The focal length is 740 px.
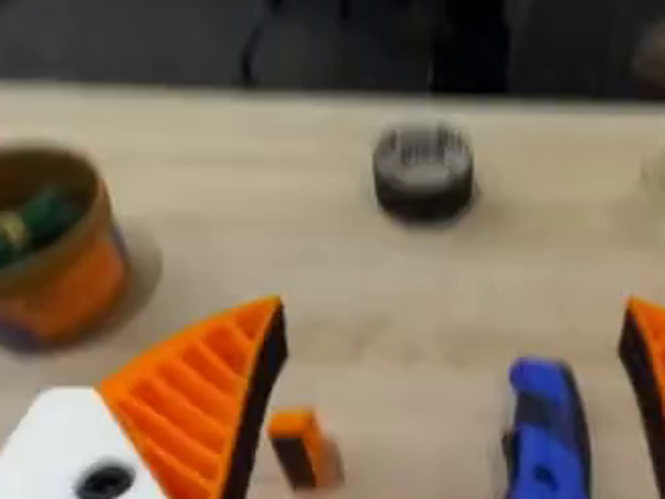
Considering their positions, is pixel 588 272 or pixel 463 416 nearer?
pixel 463 416

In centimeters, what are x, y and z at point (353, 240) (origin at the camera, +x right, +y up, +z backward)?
(1.8, 0.7, -61.5)

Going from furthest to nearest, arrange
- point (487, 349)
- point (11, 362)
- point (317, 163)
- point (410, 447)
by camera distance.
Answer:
point (317, 163), point (11, 362), point (487, 349), point (410, 447)

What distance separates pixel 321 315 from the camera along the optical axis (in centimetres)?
56.6

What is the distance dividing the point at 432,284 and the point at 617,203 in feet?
0.59

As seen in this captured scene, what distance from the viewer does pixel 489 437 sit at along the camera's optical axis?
481 mm

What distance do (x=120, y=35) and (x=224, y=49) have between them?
13.18 inches

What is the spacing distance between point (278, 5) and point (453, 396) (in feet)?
6.85

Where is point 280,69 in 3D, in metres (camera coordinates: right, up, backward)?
(-0.140, 0.507, -2.154)

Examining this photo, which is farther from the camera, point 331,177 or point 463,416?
point 331,177

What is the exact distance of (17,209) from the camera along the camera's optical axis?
0.62 m

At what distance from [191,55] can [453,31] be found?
1.04m

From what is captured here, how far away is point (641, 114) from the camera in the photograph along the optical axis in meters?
0.69

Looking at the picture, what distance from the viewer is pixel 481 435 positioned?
483 millimetres

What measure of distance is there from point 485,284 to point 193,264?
0.23 meters

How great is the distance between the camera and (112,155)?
2.370 ft

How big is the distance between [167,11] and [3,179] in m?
1.98

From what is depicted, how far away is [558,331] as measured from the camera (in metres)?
0.53

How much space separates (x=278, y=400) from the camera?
522 millimetres

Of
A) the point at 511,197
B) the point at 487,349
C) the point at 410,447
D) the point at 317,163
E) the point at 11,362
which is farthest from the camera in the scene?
the point at 317,163

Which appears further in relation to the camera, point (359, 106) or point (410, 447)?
point (359, 106)

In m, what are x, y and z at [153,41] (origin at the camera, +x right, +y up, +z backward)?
(-0.523, 0.617, -2.320)

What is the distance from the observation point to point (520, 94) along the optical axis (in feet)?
6.69
